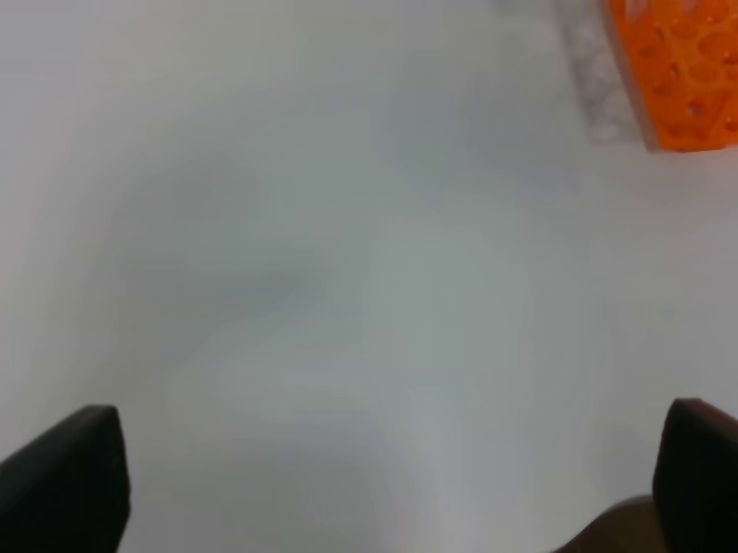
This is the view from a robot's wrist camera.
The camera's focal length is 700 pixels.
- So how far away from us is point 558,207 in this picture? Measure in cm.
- The camera sees point 558,207 at a depth of 39.4 centimetres.
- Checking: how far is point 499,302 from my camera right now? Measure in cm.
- Point 499,302 has a depth from the camera of 36.1 centimetres.
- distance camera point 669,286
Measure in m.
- From the lens, point 669,286 is about 0.367 metres away.
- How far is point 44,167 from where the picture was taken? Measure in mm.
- The estimated depth of point 44,167 from the camera is 405 millimetres.
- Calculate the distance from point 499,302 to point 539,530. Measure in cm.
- Point 499,302 and point 539,530 sit about 11.3 centimetres from each other.
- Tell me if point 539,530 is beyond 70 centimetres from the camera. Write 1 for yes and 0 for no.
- 0
